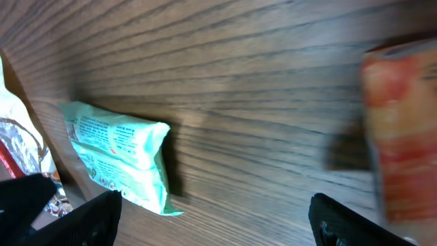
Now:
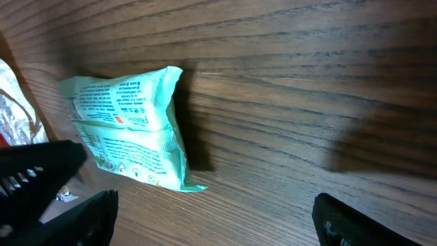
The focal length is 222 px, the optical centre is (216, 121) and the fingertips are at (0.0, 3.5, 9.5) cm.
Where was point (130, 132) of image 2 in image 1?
[121, 163]
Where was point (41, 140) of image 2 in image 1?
[48, 163]
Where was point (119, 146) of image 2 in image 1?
[111, 169]
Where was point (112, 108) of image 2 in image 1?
[108, 142]
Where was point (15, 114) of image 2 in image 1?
[25, 141]
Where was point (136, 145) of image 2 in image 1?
[126, 173]
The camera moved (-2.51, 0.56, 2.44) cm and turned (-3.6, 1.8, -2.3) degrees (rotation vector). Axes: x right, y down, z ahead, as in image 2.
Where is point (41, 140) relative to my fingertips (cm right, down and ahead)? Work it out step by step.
In image 1: (48, 163)
Lens distortion: small
With the camera's turn undone = (48, 163) rotated by (3.6, -1.8, 2.3) degrees = (37, 143)
Parallax in x = 37 − 41 = -4 px, too small to triangulate
Depth ≈ 24.8 cm
Right of the camera ≈ -19.8 cm
Down from the camera ≈ 2.1 cm
Offset = (right, down, depth) − fingertips = (-19.8, 2.1, 24.8) − (0.0, 3.5, 9.5) = (-19.8, -1.4, 15.3) cm
Between the fingers? no
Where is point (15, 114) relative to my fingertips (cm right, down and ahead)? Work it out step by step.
In image 1: (25, 141)
Lens distortion: small
With the camera's turn undone = (25, 141) rotated by (3.6, -1.8, 2.3) degrees = (13, 119)
Parallax in y = 119 − 114 = 5 px, too small to triangulate
Depth ≈ 24.2 cm
Right of the camera ≈ -22.2 cm
Down from the camera ≈ -0.8 cm
Offset = (right, down, depth) − fingertips = (-22.2, -0.8, 24.2) − (0.0, 3.5, 9.5) = (-22.2, -4.3, 14.7) cm
Between the fingers? no
